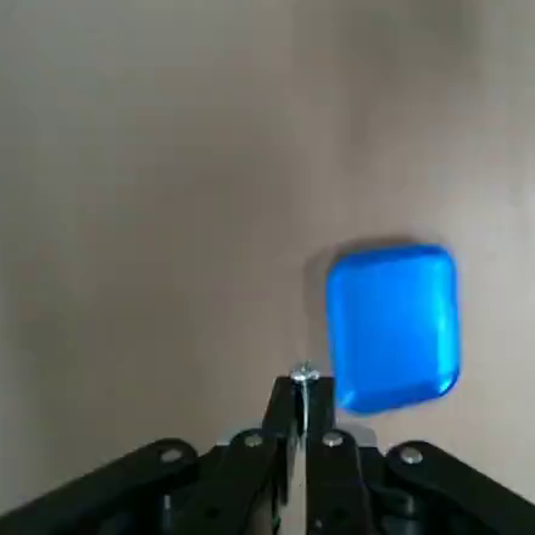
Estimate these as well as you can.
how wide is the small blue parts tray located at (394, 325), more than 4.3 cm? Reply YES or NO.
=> YES
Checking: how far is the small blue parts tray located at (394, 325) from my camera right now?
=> 0.288 m
